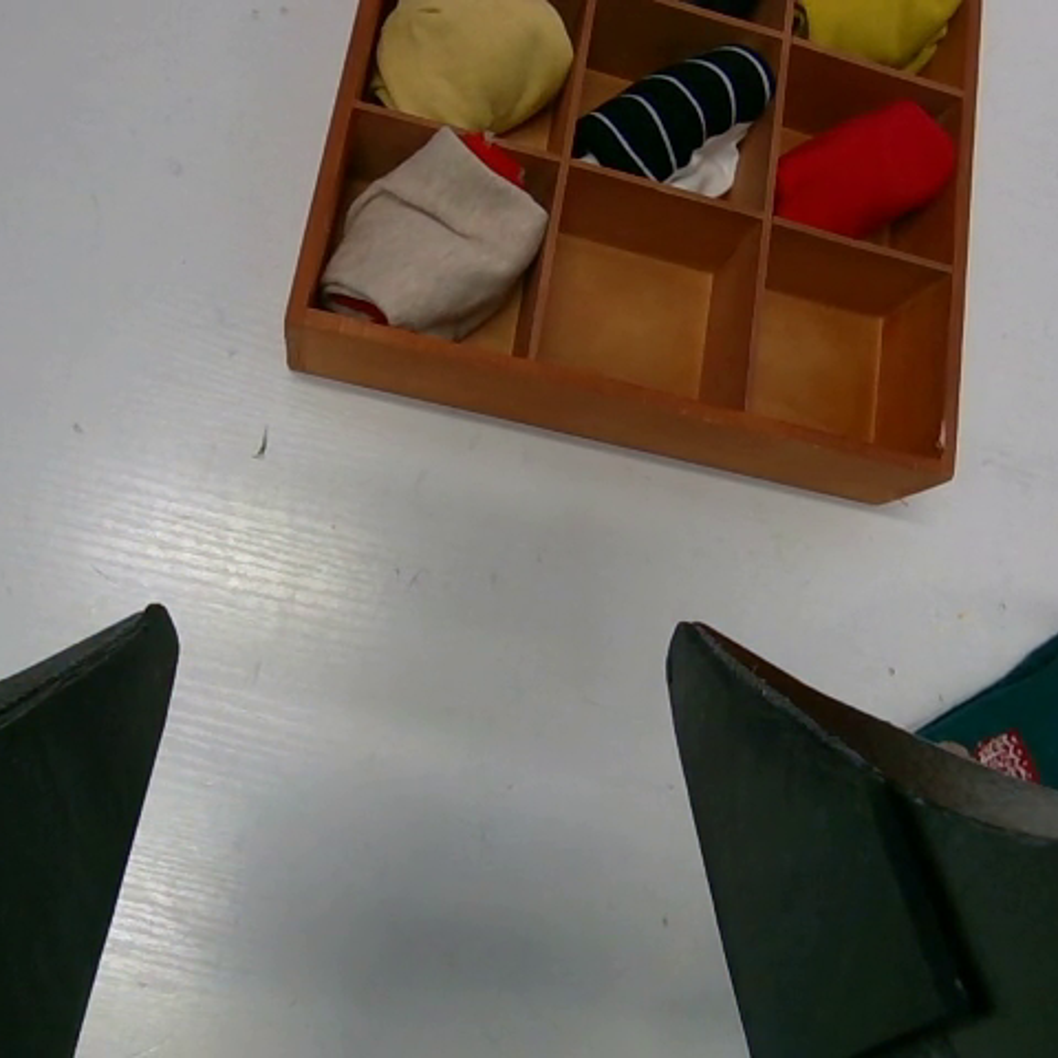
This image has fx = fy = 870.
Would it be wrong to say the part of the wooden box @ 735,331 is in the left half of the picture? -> yes
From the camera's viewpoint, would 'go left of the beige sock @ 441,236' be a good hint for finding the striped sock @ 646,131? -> no
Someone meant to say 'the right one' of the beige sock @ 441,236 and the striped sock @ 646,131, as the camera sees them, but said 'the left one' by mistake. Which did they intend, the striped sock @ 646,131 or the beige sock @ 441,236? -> the striped sock
